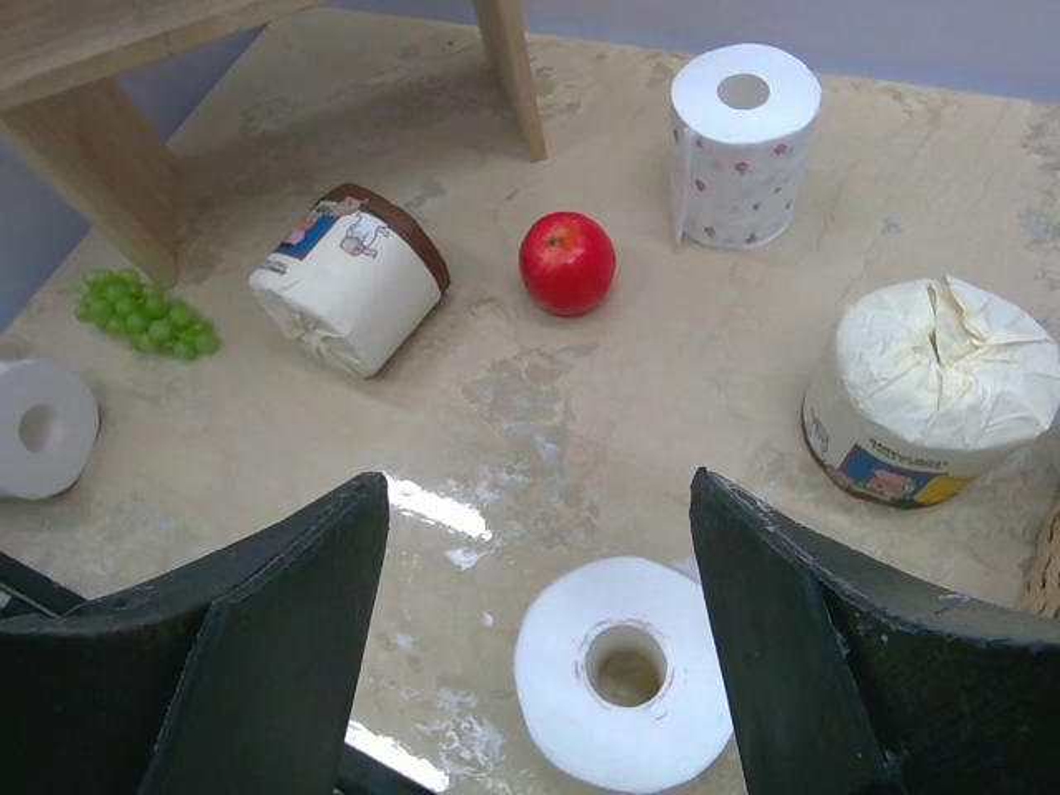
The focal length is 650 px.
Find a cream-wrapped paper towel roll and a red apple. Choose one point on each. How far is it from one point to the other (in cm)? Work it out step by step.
Cream-wrapped paper towel roll: at (355, 277), depth ~ 47.6 cm
Red apple: at (565, 252), depth ~ 49.0 cm
Offset across the image ~ 15.6 cm
Depth offset = 49.0 - 47.6 = 1.4 cm
Straight-line distance = sqrt(offset across the image**2 + depth offset**2) = sqrt(15.6**2 + 1.4**2) = 15.7 cm
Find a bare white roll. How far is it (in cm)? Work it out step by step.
Position in the image: (50, 413)
Opposite edges: (49, 361), (49, 496)
Apparent size = 496 - 361 = 135 px
Real size ~ 10.9 cm
Distance = focal length * real size / apparent size = 650 * 10.9 / 135 = 52.5 cm
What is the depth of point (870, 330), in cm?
37.3
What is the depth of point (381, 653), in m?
0.447
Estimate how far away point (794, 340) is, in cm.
50.5
